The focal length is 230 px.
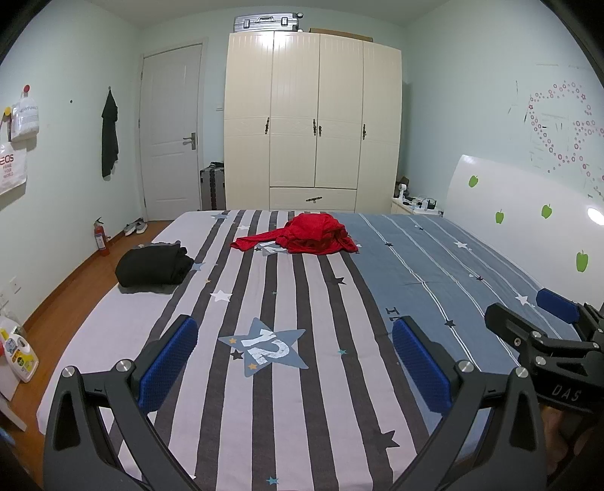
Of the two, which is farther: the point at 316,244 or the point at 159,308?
the point at 316,244

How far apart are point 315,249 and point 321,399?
2.037ft

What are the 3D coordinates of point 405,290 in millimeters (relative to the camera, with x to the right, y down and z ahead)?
(368, 142, 720)

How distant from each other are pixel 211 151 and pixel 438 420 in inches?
100.54

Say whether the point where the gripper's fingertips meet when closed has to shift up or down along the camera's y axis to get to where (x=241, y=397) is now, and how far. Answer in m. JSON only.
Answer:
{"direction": "down", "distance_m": 0.255}

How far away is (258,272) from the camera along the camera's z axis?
2.597ft

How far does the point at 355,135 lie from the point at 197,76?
5.627ft

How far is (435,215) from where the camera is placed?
4.964 ft

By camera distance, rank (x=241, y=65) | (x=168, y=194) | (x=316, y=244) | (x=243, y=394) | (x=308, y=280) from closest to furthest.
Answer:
(x=243, y=394) < (x=308, y=280) < (x=316, y=244) < (x=241, y=65) < (x=168, y=194)

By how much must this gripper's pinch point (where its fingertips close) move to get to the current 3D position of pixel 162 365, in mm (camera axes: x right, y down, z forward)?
(-53, 12, -57)

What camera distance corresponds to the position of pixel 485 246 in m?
1.069

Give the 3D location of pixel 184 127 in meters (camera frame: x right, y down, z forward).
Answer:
(-1.169, -1.251, 1.989)

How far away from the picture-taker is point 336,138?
1742mm

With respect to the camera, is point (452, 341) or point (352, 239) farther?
point (352, 239)

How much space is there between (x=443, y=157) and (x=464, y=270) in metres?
1.222

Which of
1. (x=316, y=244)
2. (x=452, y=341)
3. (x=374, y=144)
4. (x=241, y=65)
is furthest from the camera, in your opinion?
(x=374, y=144)

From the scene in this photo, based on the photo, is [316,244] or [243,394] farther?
[316,244]

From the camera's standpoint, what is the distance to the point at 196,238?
1.010 metres

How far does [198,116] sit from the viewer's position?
1.959m

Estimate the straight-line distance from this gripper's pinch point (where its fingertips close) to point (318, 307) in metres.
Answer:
0.527

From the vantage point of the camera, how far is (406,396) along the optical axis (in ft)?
1.227

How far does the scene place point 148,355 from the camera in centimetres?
7.2

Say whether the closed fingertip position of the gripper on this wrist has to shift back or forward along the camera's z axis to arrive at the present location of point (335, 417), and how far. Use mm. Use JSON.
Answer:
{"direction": "forward", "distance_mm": 215}

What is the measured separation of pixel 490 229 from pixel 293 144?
62.10 inches

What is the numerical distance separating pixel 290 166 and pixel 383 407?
178.2cm

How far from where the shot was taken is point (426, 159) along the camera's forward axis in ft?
6.031

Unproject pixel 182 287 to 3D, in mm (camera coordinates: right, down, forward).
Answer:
(-367, 127, 676)
